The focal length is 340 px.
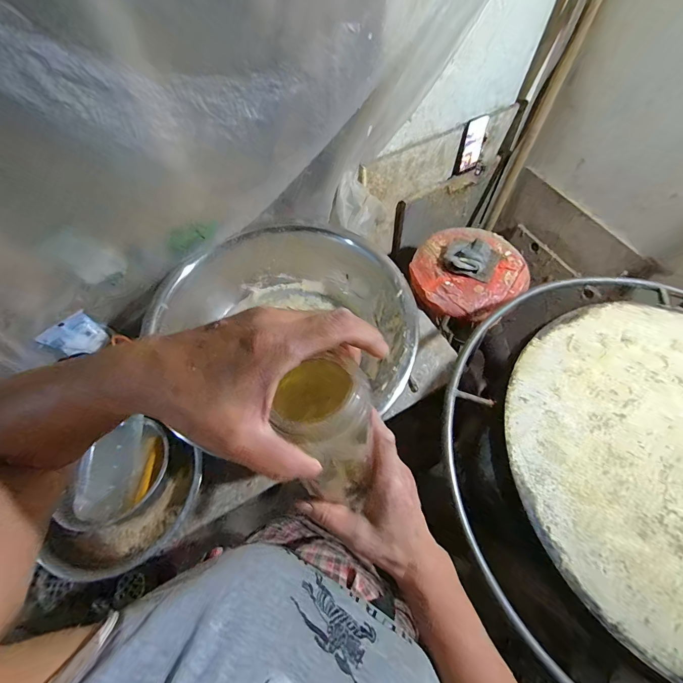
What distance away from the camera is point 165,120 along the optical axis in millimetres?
609

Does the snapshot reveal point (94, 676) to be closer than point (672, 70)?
Yes

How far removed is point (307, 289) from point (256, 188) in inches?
12.15

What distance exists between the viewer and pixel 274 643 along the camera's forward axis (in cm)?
23.2

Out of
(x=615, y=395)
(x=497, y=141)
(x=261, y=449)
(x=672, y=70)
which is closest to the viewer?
(x=261, y=449)

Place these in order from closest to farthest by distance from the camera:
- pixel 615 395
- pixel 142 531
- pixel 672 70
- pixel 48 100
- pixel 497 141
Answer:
pixel 48 100
pixel 615 395
pixel 142 531
pixel 672 70
pixel 497 141

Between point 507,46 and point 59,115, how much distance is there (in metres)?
1.000

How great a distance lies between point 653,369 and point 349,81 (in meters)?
0.823

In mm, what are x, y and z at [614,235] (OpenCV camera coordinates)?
(812, -316, 1010)

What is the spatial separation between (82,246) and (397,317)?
744 millimetres

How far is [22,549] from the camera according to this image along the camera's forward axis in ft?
0.742

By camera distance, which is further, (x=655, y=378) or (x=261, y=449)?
(x=655, y=378)

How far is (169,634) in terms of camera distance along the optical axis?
0.214 m

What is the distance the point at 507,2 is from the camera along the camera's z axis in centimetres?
75.9

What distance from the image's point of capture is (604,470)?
1.840ft

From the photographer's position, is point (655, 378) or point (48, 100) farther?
point (655, 378)

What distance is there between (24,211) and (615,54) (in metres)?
1.395

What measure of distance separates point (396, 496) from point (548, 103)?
119.9 centimetres

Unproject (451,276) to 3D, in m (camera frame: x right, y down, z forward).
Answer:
(0.300, -0.179, 0.926)

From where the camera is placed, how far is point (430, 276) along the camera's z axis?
3.068ft

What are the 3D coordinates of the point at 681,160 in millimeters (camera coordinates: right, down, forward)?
(826, -439, 825)

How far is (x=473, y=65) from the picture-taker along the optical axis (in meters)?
0.848

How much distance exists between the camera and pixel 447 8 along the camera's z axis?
65.4cm
